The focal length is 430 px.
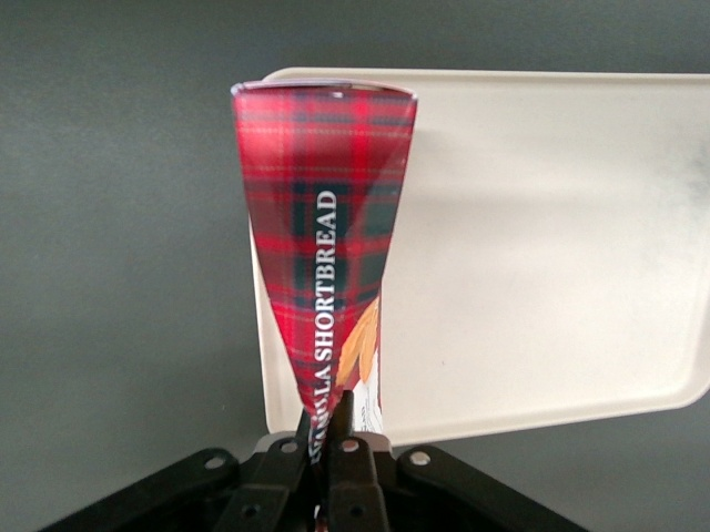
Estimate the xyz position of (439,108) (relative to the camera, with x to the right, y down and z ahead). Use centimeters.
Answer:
(5.3, -10.7, 28.1)

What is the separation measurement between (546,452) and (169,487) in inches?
14.18

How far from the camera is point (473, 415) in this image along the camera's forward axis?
34.8cm

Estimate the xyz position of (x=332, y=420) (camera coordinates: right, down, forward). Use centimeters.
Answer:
(-0.8, 4.5, 13.0)

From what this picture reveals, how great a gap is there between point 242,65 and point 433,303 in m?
0.201

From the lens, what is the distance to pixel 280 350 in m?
0.304

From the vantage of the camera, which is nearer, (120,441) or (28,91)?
(28,91)

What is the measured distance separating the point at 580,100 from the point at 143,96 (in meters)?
0.284

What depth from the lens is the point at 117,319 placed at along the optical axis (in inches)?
11.10

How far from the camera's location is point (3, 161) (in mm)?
247

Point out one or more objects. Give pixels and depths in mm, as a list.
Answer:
- box (328, 256): 106 mm

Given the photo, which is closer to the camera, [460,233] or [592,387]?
[460,233]

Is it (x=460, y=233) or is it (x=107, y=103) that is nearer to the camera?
(x=107, y=103)

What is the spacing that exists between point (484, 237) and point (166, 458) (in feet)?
0.926

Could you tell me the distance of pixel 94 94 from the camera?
0.809 feet

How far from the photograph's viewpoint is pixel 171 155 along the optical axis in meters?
0.262

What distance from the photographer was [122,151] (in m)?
0.257

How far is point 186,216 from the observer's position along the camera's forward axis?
0.273 metres
